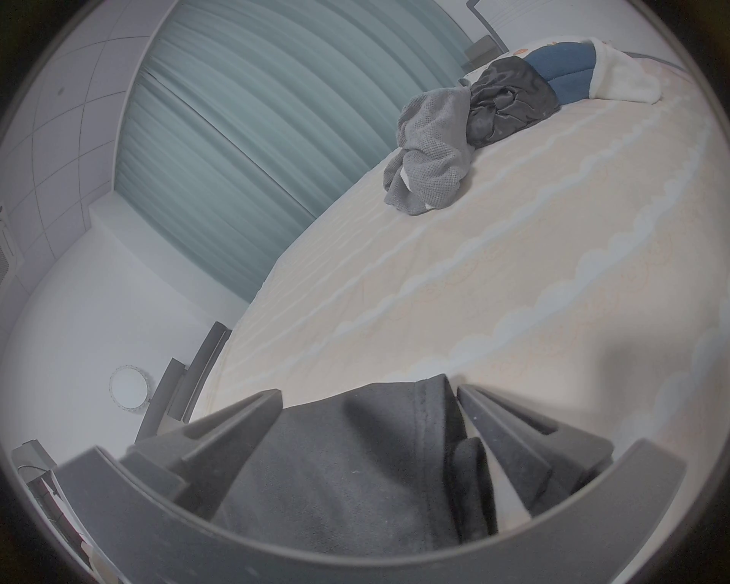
- straight-line distance the surface at [311, 283] to the surface at [506, 240]: 35 cm.
- closer: the surface at [506, 240] or the surface at [495, 389]: The surface at [495, 389].
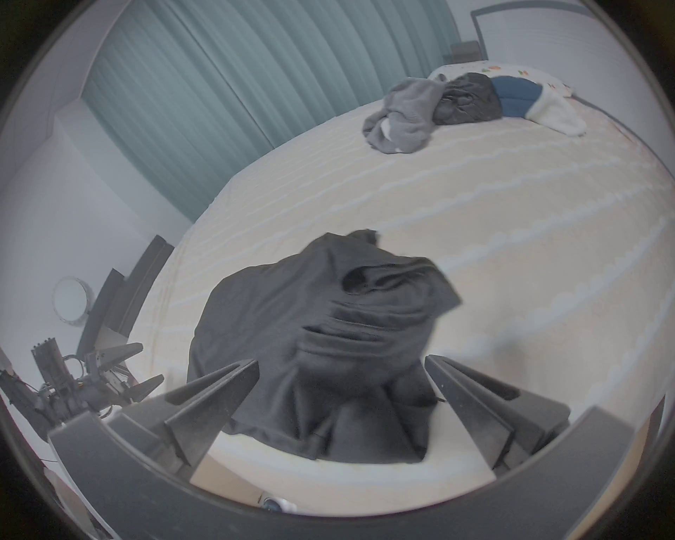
- straight-line distance the surface at [333, 316] to the surface at [223, 303]: 19 cm.
- closer: the surface at [223, 303] or the surface at [494, 358]: The surface at [494, 358].
